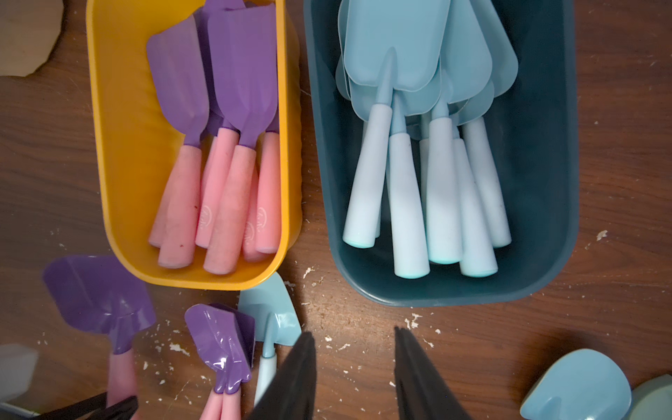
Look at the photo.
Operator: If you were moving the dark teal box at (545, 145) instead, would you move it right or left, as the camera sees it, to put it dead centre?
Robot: left
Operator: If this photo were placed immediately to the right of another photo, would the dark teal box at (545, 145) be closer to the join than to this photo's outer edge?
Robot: no
